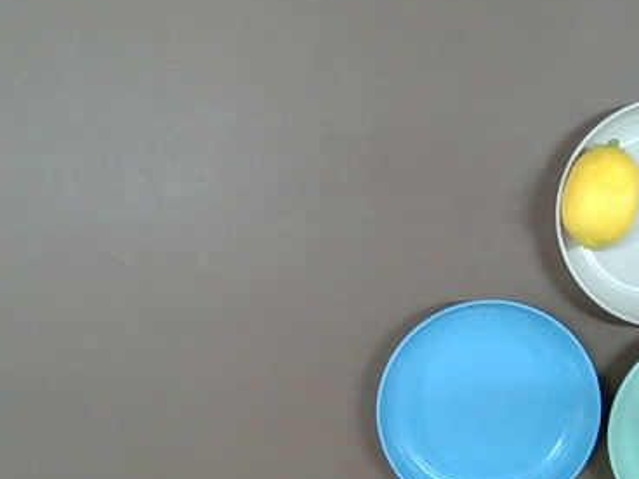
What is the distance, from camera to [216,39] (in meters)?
0.611

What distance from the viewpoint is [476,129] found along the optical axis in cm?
59.5

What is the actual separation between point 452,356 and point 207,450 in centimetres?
24.2

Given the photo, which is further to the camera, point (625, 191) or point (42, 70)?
point (42, 70)

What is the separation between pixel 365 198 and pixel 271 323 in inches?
5.56

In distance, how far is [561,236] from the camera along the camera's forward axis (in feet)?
1.878

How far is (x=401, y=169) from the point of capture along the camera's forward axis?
1.973 feet

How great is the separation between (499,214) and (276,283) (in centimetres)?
20.9

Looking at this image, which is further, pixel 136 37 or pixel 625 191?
pixel 136 37

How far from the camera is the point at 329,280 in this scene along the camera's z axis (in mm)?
608

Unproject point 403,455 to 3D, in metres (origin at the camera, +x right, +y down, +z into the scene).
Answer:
(0.076, 0.195, 0.593)

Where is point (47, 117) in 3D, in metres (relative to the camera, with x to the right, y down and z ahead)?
(-0.240, -0.108, 0.624)

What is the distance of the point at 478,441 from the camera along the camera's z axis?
59.4 cm

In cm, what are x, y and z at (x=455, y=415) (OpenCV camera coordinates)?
(12.4, 16.0, 59.6)

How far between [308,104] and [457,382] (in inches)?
11.10

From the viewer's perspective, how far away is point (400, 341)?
0.605 metres

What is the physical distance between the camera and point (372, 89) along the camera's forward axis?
1.974 feet

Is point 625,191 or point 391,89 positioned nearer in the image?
point 625,191

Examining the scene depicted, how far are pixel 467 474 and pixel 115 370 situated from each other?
13.28 inches

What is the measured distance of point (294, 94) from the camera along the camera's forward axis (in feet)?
1.991

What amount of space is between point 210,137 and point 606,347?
1.326ft
